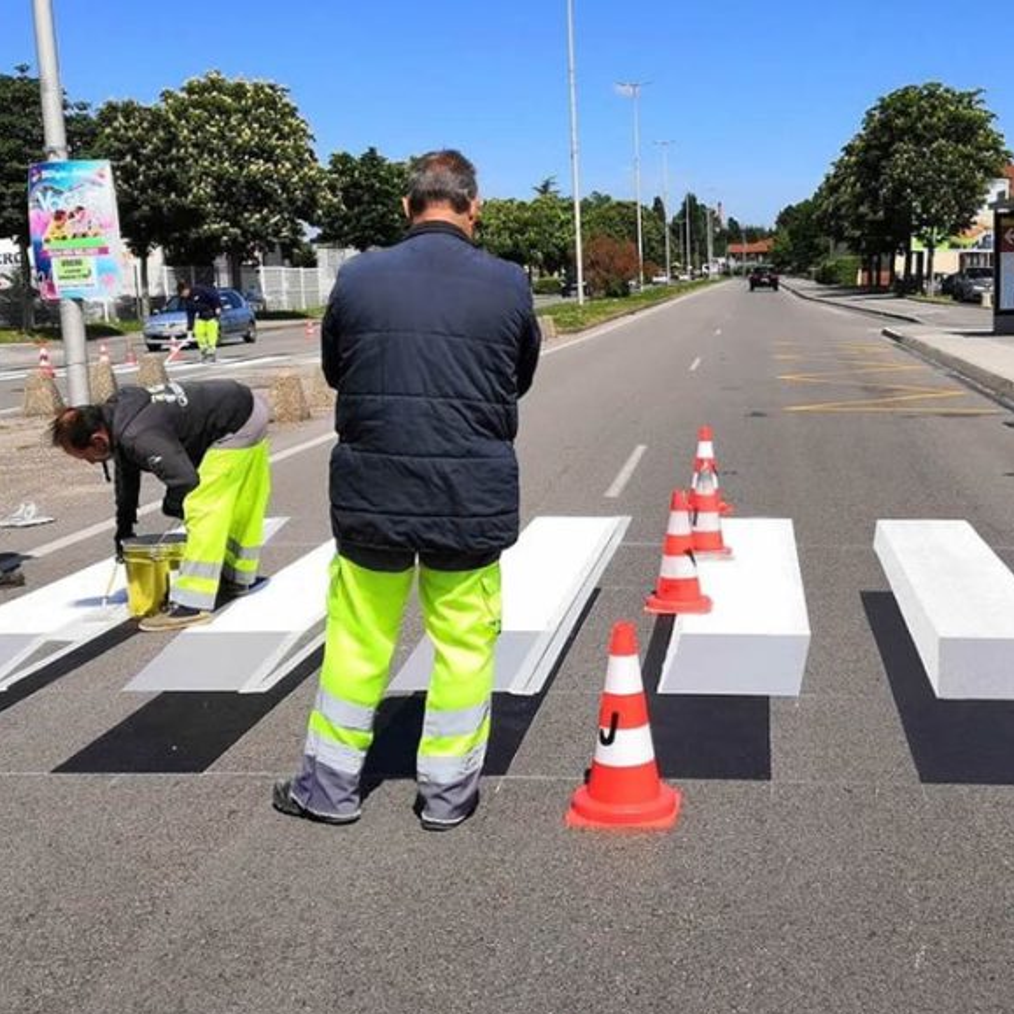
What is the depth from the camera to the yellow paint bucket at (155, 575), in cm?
689.8
